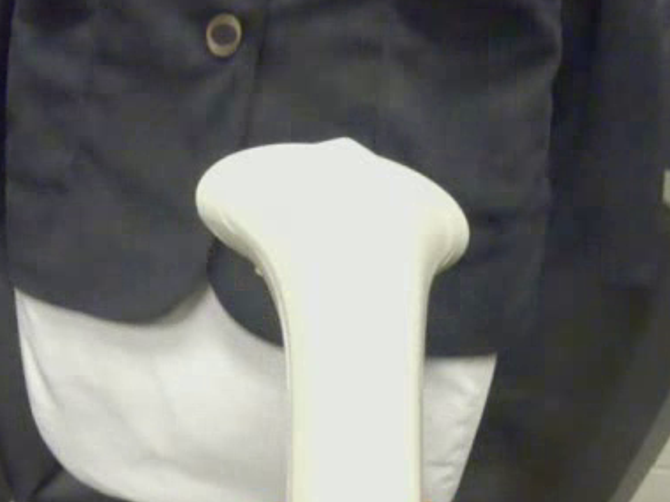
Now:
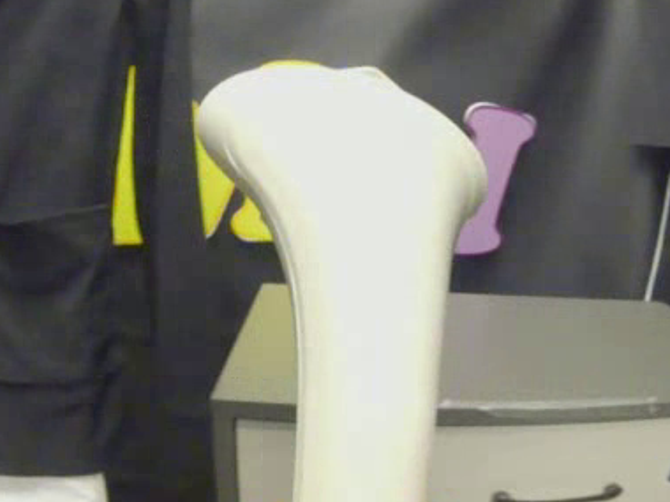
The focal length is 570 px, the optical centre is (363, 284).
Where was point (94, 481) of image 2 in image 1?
[482, 370]
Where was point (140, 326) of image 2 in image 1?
[581, 160]
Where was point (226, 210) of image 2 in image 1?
hidden
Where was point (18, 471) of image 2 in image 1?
hidden
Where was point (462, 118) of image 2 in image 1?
out of view
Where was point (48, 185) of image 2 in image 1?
out of view
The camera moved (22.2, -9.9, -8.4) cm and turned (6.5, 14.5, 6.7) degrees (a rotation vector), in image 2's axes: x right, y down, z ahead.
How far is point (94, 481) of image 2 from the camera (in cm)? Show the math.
Same point in image 1: (482, 370)
Lens distortion: too large to triangulate
Depth by eye: about 41.3 cm
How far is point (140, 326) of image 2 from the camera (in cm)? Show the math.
Same point in image 1: (581, 160)
Lens distortion: too large to triangulate
Depth by eye: about 44.0 cm
